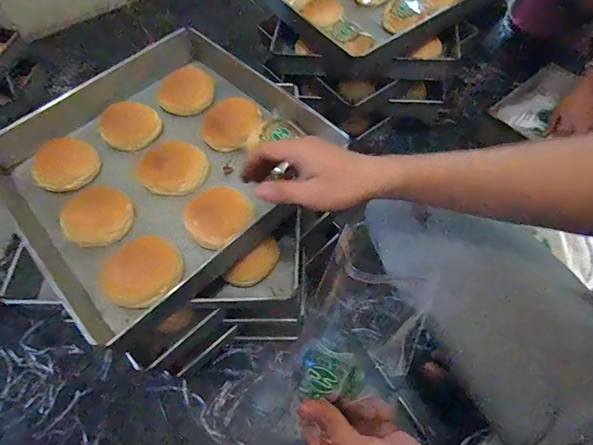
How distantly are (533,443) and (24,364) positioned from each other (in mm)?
916

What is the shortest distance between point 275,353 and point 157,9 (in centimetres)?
146.2

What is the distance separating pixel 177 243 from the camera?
0.514 m

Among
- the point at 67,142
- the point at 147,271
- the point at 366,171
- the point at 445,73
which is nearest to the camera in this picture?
the point at 366,171

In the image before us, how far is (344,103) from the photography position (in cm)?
92.4

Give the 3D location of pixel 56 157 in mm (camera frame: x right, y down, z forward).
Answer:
(-382, -102, 570)

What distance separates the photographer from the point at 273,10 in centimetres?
86.8

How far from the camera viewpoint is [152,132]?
0.622m

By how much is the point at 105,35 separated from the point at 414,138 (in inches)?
49.49

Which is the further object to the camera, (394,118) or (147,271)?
(394,118)

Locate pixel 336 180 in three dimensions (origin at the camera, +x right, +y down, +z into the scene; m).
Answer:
(0.039, -0.042, 0.354)

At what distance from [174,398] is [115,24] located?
55.10 inches

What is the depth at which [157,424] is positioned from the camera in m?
0.697

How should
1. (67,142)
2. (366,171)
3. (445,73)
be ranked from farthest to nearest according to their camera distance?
(445,73) → (67,142) → (366,171)

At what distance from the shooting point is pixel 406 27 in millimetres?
798

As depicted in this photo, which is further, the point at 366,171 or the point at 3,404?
the point at 3,404

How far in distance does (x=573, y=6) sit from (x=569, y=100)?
43.4 cm

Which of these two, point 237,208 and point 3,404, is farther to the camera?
point 3,404

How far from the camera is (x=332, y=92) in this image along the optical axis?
0.910 metres

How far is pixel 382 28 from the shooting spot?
2.744 ft

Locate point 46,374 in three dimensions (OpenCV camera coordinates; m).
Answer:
(-0.524, 0.319, 0.752)

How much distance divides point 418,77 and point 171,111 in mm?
570

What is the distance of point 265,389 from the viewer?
2.338ft
